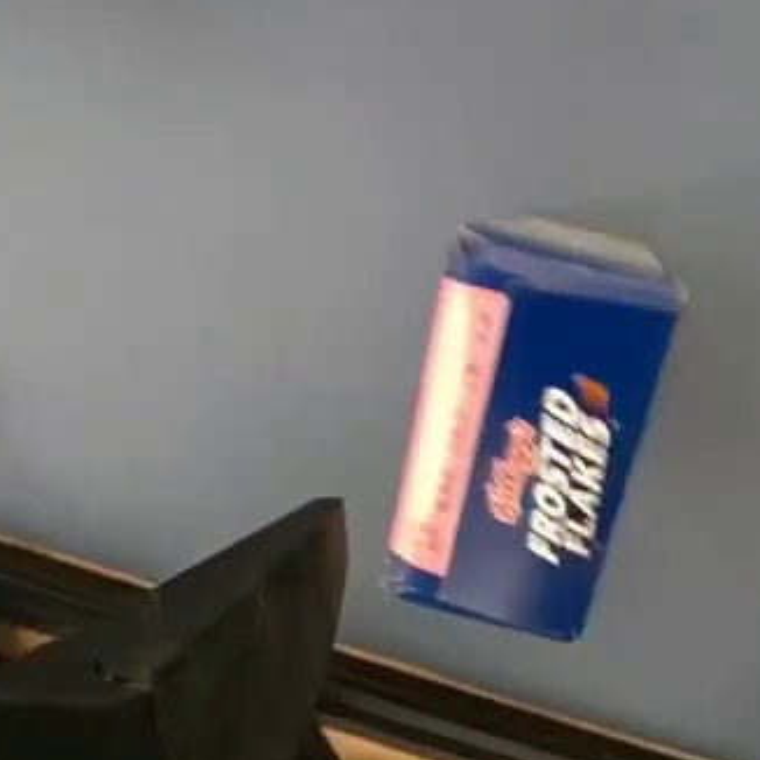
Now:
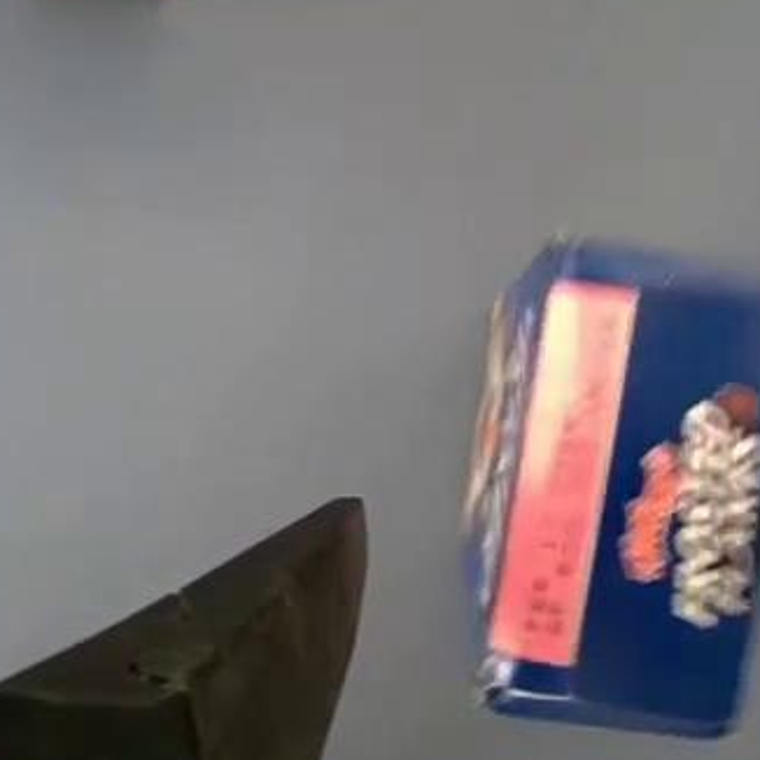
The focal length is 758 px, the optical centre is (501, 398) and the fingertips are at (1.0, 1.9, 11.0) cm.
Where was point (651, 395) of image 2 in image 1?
[517, 379]
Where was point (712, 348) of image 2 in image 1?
[575, 343]
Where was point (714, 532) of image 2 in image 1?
[564, 491]
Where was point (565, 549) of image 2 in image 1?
[444, 490]
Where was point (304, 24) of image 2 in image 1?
out of view
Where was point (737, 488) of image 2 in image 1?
[582, 459]
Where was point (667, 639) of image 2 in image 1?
[524, 567]
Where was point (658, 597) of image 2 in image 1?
[516, 534]
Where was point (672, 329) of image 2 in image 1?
[541, 327]
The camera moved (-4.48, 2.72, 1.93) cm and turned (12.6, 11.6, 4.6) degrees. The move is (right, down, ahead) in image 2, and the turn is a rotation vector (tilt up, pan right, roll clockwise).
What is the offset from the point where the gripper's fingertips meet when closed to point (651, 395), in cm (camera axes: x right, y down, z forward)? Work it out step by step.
Same point in image 1: (517, 379)
Lens distortion: small
Without the rotation = (517, 379) rotated by (-12.6, -11.6, -4.6) degrees = (366, 554)
Shift in x = 366 - 651 = -285 px
Pixels from centre = 366 - 501 = -135 px
Depth = (focal length · move right - pixels from centre · move ahead) / shift = (758 · (-4.48) - (-135) · 1.93) / (-285) = (-3395.84 - (-260.55)) / (-285) = -3135.29 / (-285) = 11.0 cm
Right of the camera = (x - centre x) · depth / focal length = (651 - 501) · 11.0 / 758 = 2.2 cm
Down from the camera = (y - centre y) · depth / focal length = (395 - 398) · 11.0 / 758 = 0.0 cm
From the fingertips = (right, down, depth) - fingertips = (2.2, 0.0, 11.0) - (1.0, 1.9, 11.0) = (1.2, -1.9, 0.0) cm
Would closing now pinch that exact spot? no
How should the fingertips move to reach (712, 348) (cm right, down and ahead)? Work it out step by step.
Same point in image 1: (575, 343)
Lens distortion: small
Without the rotation = (575, 343) rotated by (-12.6, -11.6, -4.6) degrees = (423, 511)
Shift in x = 423 - 712 = -289 px
Pixels from centre = 423 - 501 = -78 px
Depth = (focal length · move right - pixels from centre · move ahead) / shift = (758 · (-4.48) - (-78) · 1.93) / (-289) = (-3395.84 - (-150.54)) / (-289) = -3245.3 / (-289) = 11.2 cm
Right of the camera = (x - centre x) · depth / focal length = (712 - 501) · 11.2 / 758 = 3.1 cm
Down from the camera = (y - centre y) · depth / focal length = (348 - 398) · 11.2 / 758 = -0.7 cm
From the fingertips = (right, down, depth) - fingertips = (3.1, -0.7, 11.2) - (1.0, 1.9, 11.0) = (2.1, -2.6, 0.2) cm
Would closing now pinch that exact spot? no
